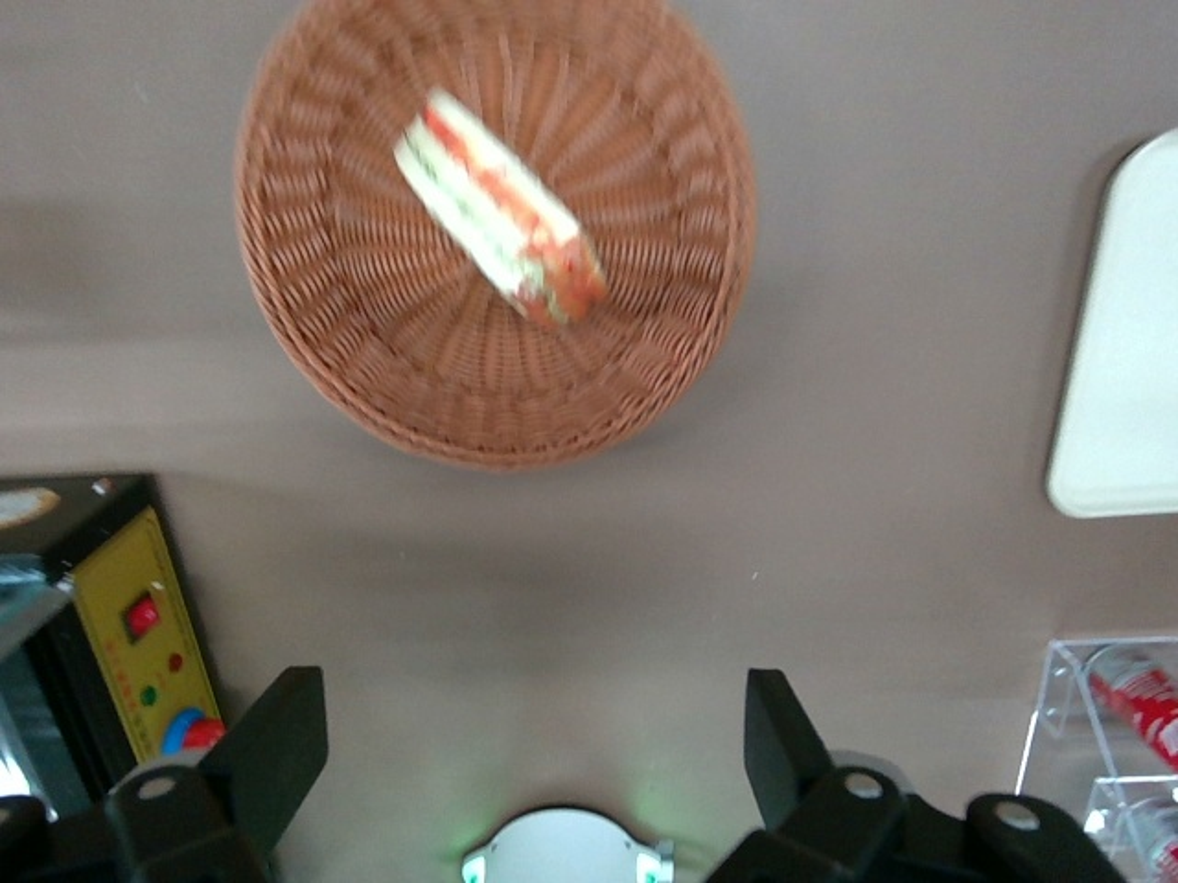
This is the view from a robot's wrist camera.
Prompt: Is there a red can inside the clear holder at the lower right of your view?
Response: Yes, there is a red can in the clear holder.

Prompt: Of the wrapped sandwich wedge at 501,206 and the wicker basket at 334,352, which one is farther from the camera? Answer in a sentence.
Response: Of the wicker basket at 334,352 and the wrapped sandwich wedge at 501,206, the more remote from the camera is the wicker basket.

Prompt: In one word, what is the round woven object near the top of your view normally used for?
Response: Holding

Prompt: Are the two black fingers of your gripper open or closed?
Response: They are open.

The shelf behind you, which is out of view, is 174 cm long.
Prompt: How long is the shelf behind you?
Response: The shelf behind you is 174 cm long.

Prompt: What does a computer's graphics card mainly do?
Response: It mainly processes and renders images for display on a screen.

